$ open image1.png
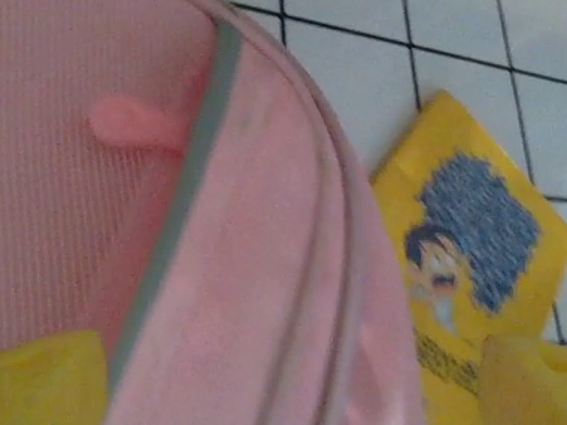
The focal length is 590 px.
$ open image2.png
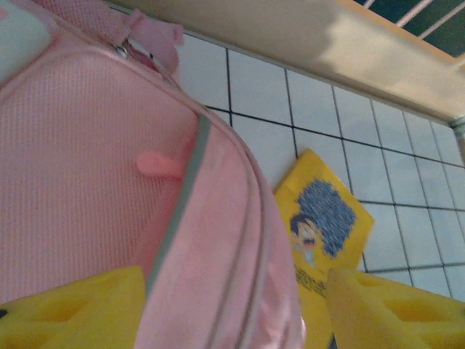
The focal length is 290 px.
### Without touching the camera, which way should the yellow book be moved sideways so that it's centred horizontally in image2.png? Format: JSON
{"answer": "left"}

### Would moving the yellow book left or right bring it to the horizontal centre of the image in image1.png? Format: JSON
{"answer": "left"}

